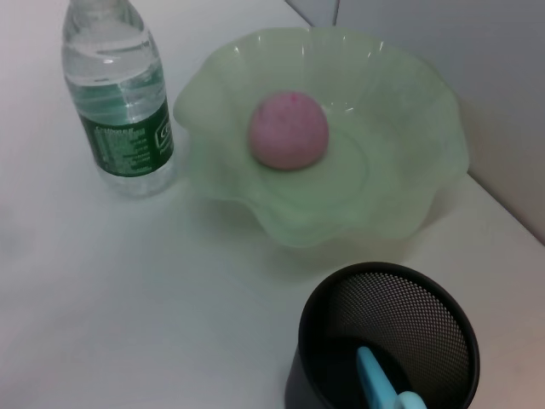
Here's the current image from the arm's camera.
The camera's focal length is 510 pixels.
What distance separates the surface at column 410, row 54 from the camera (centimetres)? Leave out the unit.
42.4
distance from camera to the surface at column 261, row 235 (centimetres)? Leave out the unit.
38.5
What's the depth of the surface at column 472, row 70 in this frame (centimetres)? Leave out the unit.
38.7
